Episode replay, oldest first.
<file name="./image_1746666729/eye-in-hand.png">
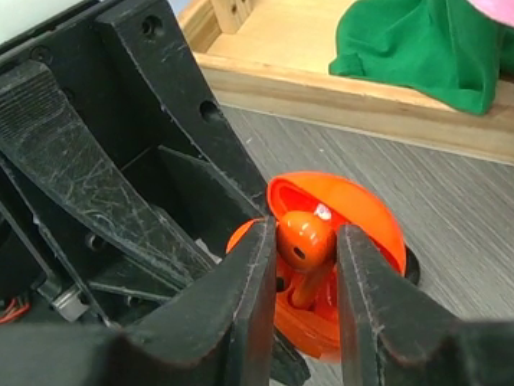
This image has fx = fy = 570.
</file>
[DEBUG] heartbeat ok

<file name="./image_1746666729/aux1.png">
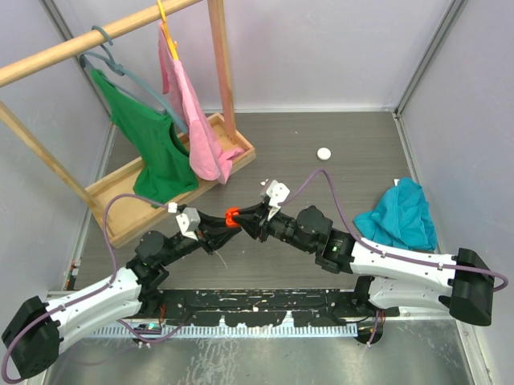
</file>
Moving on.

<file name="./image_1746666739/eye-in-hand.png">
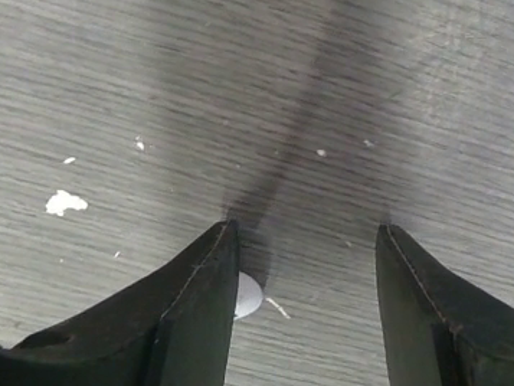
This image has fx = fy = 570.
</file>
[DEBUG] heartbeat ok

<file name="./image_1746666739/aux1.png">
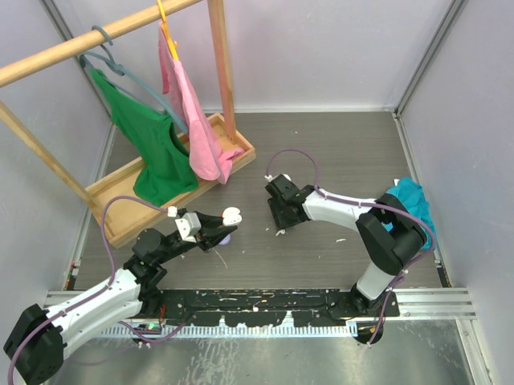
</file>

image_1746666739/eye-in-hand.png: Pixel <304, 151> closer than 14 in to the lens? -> yes
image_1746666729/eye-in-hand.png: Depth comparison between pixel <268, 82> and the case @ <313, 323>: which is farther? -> Probably pixel <268, 82>.
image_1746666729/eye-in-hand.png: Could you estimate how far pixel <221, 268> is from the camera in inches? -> The depth is 4.4 in.
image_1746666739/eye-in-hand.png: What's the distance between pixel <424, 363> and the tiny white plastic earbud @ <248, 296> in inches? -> Around 3.3 in.
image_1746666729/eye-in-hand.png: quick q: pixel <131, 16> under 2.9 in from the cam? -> no
